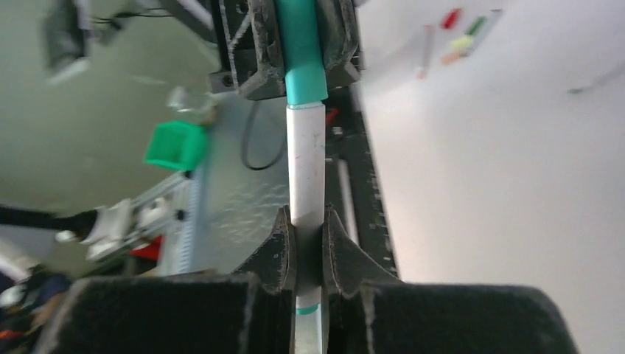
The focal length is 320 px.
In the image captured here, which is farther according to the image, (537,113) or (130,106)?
(130,106)

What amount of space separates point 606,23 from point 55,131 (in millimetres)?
1768

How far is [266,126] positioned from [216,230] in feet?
0.835

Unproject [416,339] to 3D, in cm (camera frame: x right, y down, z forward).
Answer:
(1.0, 1.6, 3.1)

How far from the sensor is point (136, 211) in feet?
3.121

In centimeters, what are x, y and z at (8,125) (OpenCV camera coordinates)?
(-125.6, -21.3, 128.9)

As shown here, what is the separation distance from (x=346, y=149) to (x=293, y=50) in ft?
1.480

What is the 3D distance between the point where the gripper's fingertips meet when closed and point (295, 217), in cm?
3.0

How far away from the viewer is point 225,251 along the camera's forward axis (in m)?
0.634

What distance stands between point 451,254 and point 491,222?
0.194 feet

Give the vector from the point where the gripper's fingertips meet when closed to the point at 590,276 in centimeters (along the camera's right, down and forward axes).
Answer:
(26.4, 7.8, 15.0)

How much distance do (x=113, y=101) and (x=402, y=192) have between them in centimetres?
131.8

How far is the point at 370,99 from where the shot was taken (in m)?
0.569

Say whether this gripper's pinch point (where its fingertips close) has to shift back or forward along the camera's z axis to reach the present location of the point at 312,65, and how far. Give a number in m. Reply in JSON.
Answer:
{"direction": "back", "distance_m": 0.042}

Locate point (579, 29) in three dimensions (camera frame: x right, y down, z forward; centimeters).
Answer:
(33.4, -18.6, 39.8)

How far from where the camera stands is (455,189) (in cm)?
41.1

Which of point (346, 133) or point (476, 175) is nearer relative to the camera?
point (476, 175)

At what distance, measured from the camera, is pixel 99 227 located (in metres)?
0.888

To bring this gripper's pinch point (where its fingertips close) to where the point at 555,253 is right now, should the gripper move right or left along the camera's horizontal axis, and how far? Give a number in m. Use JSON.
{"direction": "right", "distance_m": 0.248}

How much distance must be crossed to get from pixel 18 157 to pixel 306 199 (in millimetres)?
1865

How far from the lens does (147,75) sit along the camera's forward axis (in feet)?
4.107

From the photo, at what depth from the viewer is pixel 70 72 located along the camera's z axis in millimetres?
678

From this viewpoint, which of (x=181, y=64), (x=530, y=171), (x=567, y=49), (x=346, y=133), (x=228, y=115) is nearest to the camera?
(x=530, y=171)

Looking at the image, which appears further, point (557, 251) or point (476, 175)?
point (476, 175)

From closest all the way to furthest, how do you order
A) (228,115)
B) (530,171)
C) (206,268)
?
(530,171) < (206,268) < (228,115)

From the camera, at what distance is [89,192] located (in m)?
1.645

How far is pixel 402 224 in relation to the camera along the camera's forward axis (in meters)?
0.436
